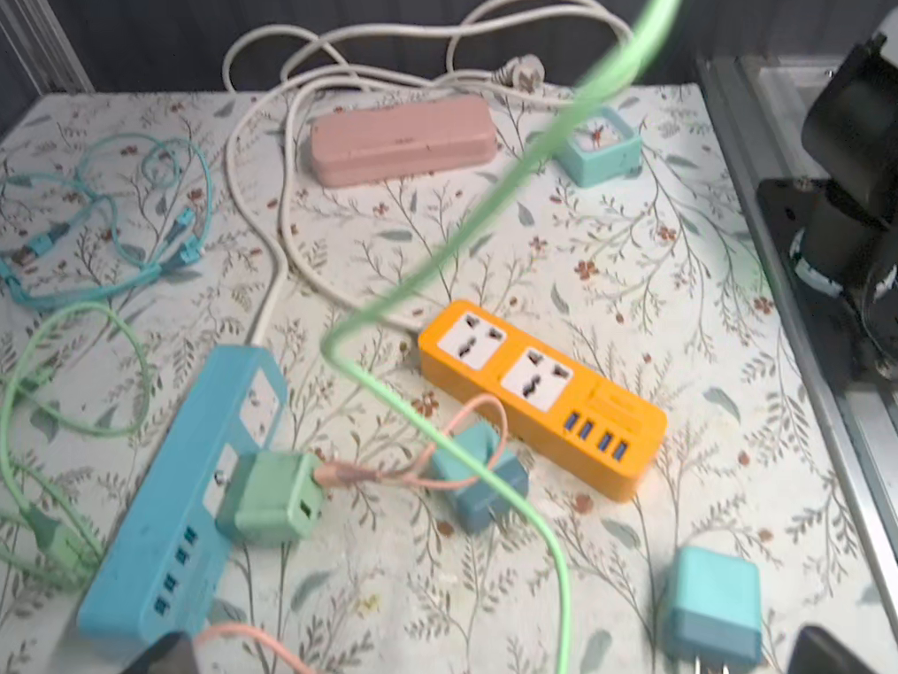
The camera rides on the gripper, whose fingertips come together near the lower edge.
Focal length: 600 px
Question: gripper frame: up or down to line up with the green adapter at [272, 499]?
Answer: Down

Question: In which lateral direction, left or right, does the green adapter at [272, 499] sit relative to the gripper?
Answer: left

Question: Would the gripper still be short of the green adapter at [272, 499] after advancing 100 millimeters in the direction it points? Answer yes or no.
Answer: Yes

